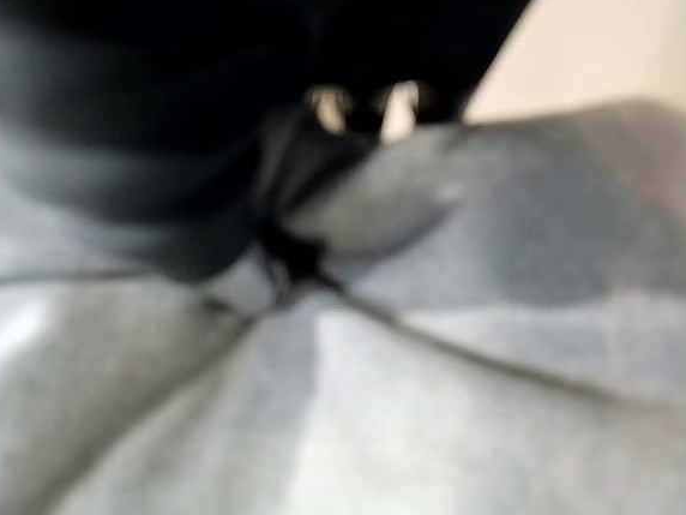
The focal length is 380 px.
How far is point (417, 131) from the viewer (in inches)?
3.95

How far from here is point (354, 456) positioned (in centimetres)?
7.4

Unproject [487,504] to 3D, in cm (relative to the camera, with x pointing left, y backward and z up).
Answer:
(-2.5, -6.6, -4.3)

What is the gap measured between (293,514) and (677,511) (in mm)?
66

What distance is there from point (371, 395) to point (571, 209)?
0.064 m

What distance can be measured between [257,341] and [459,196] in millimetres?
61

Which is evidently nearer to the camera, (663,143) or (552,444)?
(552,444)

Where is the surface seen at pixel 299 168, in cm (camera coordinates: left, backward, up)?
(1.1, -9.7, 2.3)

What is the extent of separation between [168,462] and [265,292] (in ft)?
0.135

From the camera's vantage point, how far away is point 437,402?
0.077m

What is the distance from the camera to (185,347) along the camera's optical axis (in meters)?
0.087

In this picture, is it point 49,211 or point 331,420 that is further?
point 331,420

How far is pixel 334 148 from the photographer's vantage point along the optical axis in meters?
0.099

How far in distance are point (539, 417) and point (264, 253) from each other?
0.226 feet

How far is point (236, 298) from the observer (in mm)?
92

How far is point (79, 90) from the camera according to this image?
0.155 ft

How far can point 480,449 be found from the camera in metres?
0.071

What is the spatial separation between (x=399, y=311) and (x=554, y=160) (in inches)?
2.11

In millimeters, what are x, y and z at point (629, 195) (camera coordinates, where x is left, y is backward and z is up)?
(-68, -92, 15)

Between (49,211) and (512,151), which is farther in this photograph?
(512,151)

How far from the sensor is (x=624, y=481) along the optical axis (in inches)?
2.65
